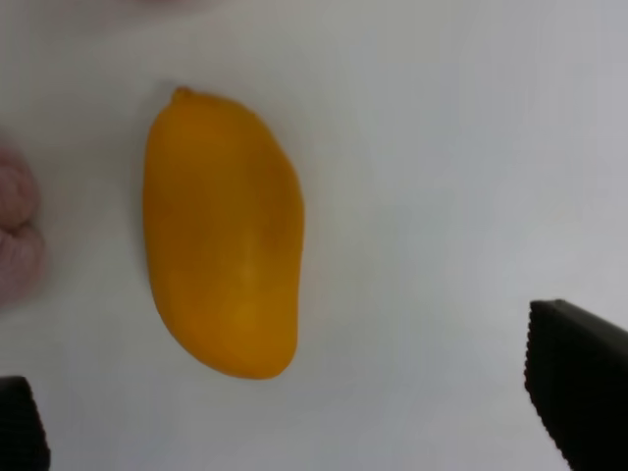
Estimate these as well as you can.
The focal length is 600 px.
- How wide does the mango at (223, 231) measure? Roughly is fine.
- About 7 centimeters
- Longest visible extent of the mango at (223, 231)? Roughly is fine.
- About 12 centimeters
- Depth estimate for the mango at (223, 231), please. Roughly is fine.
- About 24 centimeters
